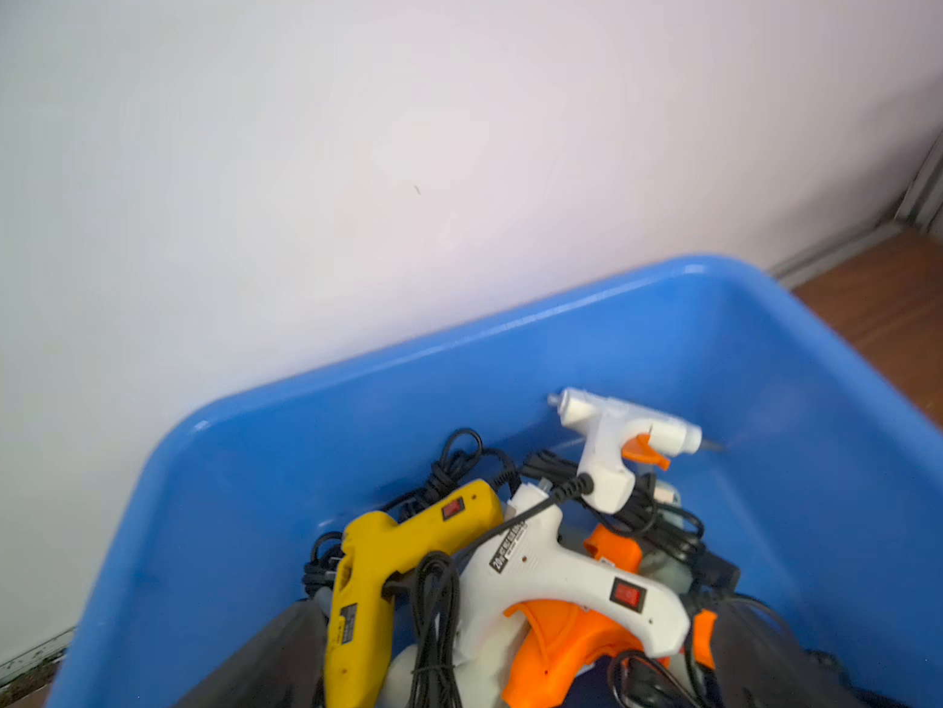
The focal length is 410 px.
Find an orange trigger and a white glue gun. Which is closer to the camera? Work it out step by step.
Orange trigger: at (636, 451), depth ≈ 23.3 cm
White glue gun: at (522, 568), depth ≈ 20.2 cm
Comparison: 20.2 < 23.3
Answer: white glue gun
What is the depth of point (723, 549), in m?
0.263
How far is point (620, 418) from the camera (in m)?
0.240
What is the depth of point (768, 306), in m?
0.231
